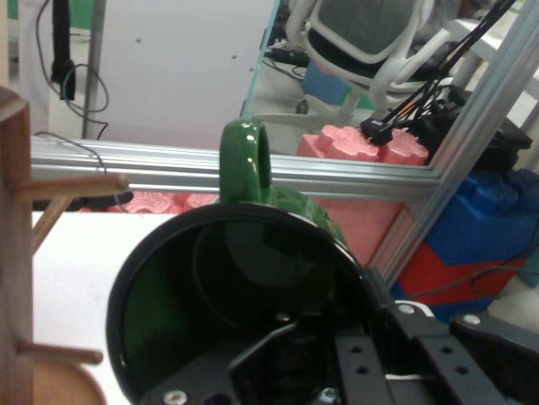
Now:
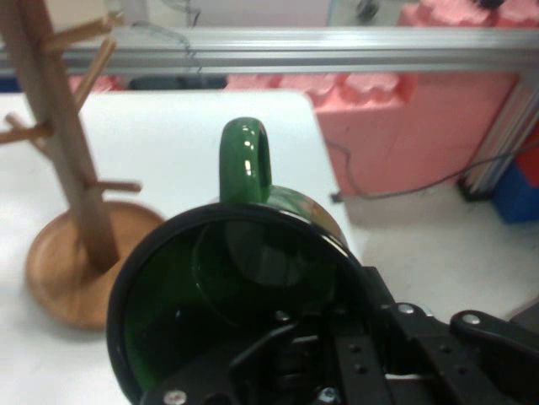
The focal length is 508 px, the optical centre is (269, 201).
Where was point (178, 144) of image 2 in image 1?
[98, 275]
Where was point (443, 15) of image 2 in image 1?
[341, 148]
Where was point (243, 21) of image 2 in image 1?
[150, 136]
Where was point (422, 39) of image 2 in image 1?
[328, 169]
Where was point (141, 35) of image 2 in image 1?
[45, 145]
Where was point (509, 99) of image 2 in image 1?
[394, 224]
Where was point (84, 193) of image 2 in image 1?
[14, 359]
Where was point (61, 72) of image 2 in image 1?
[27, 222]
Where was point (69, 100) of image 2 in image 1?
[28, 252]
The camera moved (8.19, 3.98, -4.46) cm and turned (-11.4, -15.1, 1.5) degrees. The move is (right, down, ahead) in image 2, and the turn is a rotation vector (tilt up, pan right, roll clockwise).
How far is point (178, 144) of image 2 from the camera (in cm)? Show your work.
Same point in image 1: (98, 275)
Lens distortion: small
Without the rotation = (98, 275) rotated by (11.4, 15.1, -1.5) degrees = (240, 174)
Parallax in x = 240 - 178 = 62 px
Pixels from centre = 240 - 269 = -29 px
Depth = (focal length × move right - pixels from centre × move ahead) / parallax = (508 × 8.19 - (-29) × (-4.46)) / 62 = (4160.52 - 129.34) / 62 = 4031.18 / 62 = 65.0 cm
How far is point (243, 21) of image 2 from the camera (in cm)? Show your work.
Same point in image 1: (150, 136)
Lens distortion: small
Without the rotation = (150, 136) rotated by (11.4, 15.1, -1.5) degrees = (281, 33)
Parallax in x = 281 - 243 = 38 px
Pixels from centre = 281 - 269 = 12 px
Depth = (focal length × move right - pixels from centre × move ahead) / parallax = (508 × 8.19 - 12 × (-4.46)) / 38 = (4160.52 - (-53.52)) / 38 = 4214.04 / 38 = 110.9 cm
